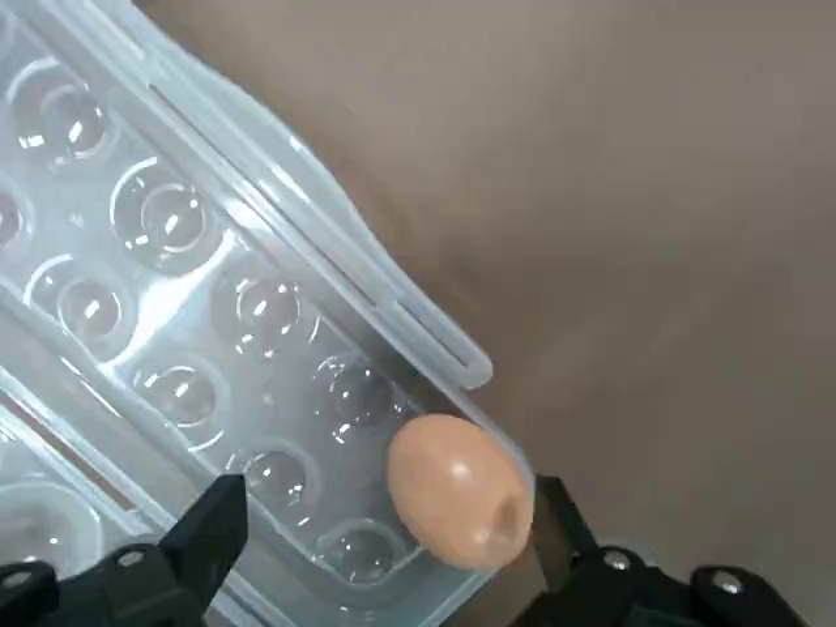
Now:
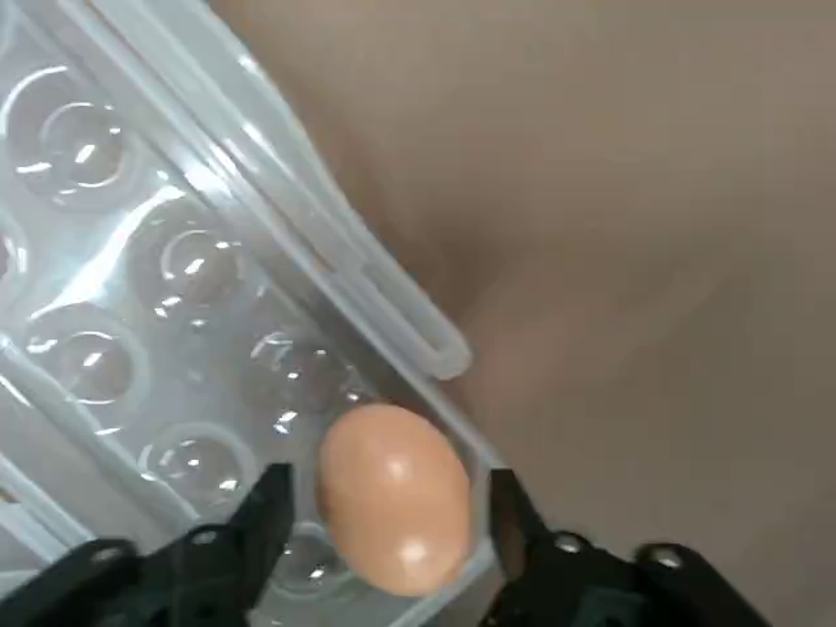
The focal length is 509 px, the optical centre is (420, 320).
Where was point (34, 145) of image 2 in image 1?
[136, 223]
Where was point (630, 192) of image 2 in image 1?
[626, 216]
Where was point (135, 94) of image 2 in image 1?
[209, 175]
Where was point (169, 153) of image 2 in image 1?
[236, 217]
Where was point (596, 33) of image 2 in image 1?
[583, 85]
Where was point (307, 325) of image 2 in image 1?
[356, 351]
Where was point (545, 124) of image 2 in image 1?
[545, 166]
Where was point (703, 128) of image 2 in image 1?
[687, 155]
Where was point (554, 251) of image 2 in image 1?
[563, 272]
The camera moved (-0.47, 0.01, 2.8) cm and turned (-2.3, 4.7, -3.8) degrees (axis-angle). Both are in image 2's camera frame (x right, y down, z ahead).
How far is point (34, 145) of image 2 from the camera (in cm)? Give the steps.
In image 1: (136, 223)
Lens distortion: small
Corrected for the turn = (136, 223) rotated by (2.3, -4.7, 3.8) degrees = (84, 175)
Parallax in x = 84 - 34 = 50 px
Pixels from centre = 84 - 420 = -336 px
Depth = (focal length * move right - pixels from centre * move ahead) / parallax = (509 * (-0.47) - (-336) * 2.8) / 50 = (-239.23 - (-940.8)) / 50 = 701.57 / 50 = 14.0 cm
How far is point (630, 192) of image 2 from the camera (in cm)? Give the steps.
In image 1: (626, 216)
Lens distortion: small
Corrected for the turn = (626, 216) rotated by (2.3, -4.7, 3.8) degrees = (587, 210)
Parallax in x = 587 - 630 = -43 px
Pixels from centre = 587 - 420 = 167 px
Depth = (focal length * move right - pixels from centre * move ahead) / parallax = (509 * (-0.47) - 167 * 2.8) / (-43) = (-239.23 - 467.6) / (-43) = -706.83 / (-43) = 16.4 cm
